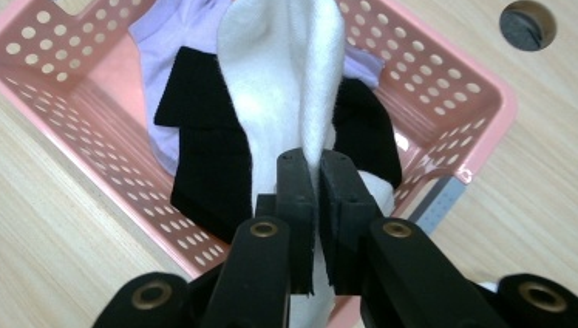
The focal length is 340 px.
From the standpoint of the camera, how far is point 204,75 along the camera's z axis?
0.283 metres

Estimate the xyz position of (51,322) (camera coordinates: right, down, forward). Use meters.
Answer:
(-0.193, 0.129, 0.271)

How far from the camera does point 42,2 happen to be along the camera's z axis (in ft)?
0.734

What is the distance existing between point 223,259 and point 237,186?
0.053 metres

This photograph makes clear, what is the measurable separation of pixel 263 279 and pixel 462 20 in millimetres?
325

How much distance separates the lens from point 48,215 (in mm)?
281

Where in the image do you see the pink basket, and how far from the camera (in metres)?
[50,101], 0.247 metres

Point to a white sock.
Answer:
(288, 71)

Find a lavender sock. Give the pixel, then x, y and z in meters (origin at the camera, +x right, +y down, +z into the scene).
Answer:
[175,41], at (-0.101, -0.109, 0.292)

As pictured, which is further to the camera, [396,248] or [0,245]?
[0,245]

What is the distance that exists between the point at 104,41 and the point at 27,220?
0.167 meters

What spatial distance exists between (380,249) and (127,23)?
12.19 inches

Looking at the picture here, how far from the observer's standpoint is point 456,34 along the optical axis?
0.977ft

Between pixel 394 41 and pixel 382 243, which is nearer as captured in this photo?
pixel 382 243

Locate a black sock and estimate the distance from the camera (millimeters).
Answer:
(210, 157), 253 millimeters

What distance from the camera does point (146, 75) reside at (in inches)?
11.17

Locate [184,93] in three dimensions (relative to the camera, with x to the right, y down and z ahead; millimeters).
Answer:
(-88, -59, 280)

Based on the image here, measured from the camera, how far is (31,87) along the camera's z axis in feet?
0.794

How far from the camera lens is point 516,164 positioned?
28.3cm

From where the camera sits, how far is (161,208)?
0.235 metres

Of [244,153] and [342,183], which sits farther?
[244,153]
